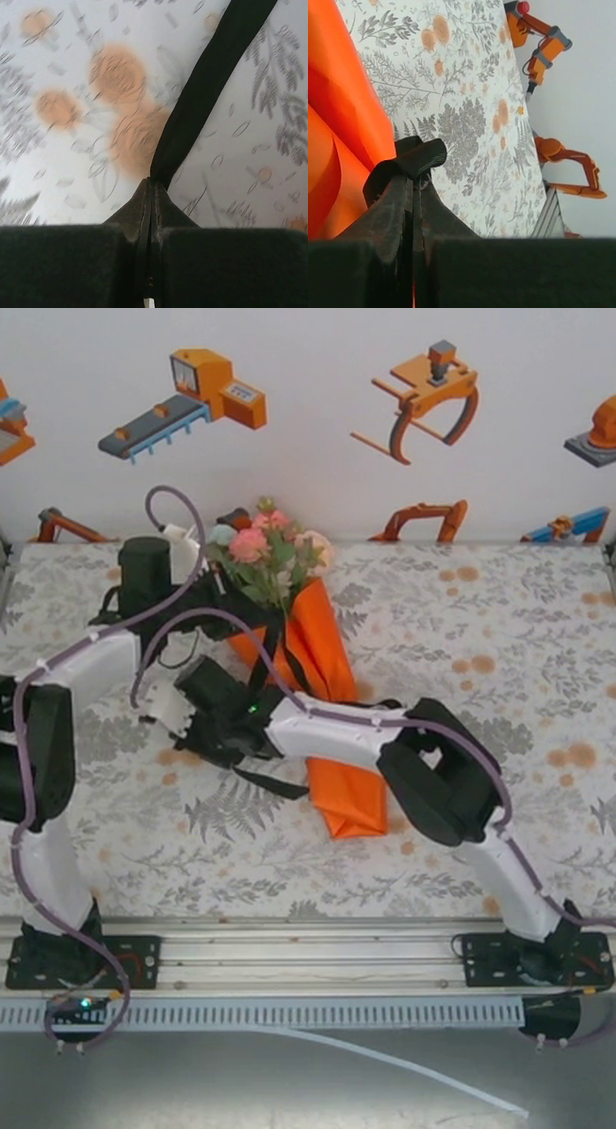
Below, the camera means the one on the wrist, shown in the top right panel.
Operator: camera to the spot at 371,223 longer than camera to the spot at 452,121?
Robot: no
Operator: Need the farther of the spot at 415,132 and the spot at 341,117 from the camera.
Robot: the spot at 415,132
Operator: Tell me which of the spot at 454,269 and the spot at 347,166 sits nearer to the lens.
Robot: the spot at 454,269
Operator: Is the spot at 386,173 in excess of 7 cm from the lens?
Robot: yes
Operator: Based on this photo, what's the distance between the spot at 371,223 and the spot at 341,117, in centimeters?
Robot: 14.3 cm
Operator: How long would a straight line from the spot at 386,173 to the spot at 347,166 be, in centimeters?
Robot: 7.2 cm
Operator: Using depth, how far is the spot at 452,121 from the spot at 454,269, in centimeters?
Robot: 46.7 cm
